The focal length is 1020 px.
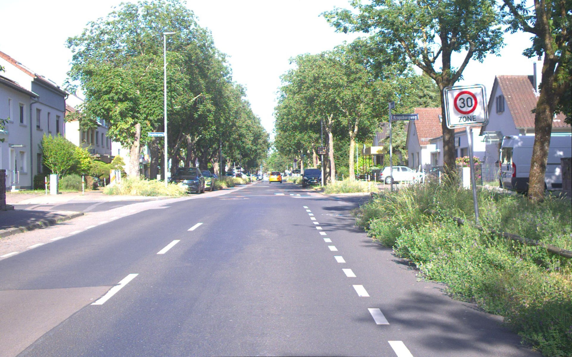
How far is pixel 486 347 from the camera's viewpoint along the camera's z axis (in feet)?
28.5

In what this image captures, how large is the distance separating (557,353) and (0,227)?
19.4m

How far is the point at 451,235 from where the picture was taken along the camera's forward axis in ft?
46.9

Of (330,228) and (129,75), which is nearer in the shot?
(330,228)

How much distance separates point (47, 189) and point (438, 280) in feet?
142

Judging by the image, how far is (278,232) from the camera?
22337mm

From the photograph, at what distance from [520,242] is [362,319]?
10.7 feet

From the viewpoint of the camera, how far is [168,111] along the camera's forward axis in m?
55.3

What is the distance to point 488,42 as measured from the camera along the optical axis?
28.7 m

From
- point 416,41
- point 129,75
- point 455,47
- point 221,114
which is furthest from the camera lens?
point 221,114

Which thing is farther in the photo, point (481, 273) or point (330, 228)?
point (330, 228)

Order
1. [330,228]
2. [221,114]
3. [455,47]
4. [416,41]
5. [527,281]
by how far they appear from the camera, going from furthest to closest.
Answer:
[221,114] > [416,41] > [455,47] > [330,228] > [527,281]

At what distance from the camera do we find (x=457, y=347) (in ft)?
28.3

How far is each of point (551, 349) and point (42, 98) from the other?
60.2 metres

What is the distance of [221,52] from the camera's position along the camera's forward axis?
66.3 m

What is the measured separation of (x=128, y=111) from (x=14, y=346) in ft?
153

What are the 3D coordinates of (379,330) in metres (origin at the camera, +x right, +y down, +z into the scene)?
(0.89, 1.45, 9.52)

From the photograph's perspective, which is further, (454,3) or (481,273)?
(454,3)

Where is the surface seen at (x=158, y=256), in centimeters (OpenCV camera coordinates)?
(-201, 131, 1640)

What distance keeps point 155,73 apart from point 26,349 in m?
50.4

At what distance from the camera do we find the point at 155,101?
55.9 metres

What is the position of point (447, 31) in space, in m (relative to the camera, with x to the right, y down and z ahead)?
(4.97, -4.34, 31.08)

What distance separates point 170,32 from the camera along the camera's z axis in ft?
200
